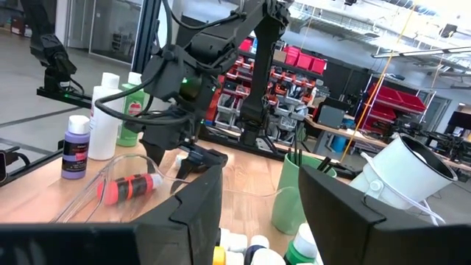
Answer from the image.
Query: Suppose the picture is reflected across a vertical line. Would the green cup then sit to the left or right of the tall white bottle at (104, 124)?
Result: left
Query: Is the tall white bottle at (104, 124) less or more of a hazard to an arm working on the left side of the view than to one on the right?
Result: more
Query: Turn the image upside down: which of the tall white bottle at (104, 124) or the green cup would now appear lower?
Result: the tall white bottle
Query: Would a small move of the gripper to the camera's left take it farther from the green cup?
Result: yes
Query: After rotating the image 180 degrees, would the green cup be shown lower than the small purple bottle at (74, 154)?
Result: no
